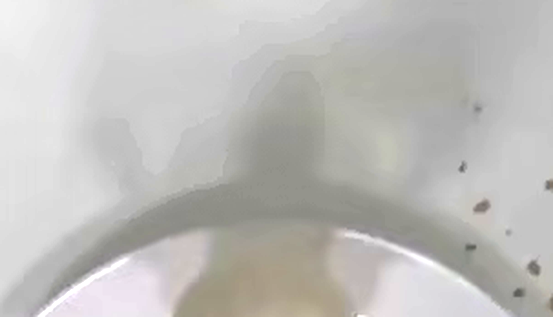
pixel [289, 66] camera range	30 cm
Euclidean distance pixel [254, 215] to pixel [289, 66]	8 cm
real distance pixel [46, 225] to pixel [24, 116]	5 cm
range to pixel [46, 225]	28 cm
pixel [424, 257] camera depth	28 cm
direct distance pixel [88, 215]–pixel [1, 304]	6 cm
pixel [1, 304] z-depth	27 cm
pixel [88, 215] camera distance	28 cm
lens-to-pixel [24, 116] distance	28 cm
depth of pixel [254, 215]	29 cm
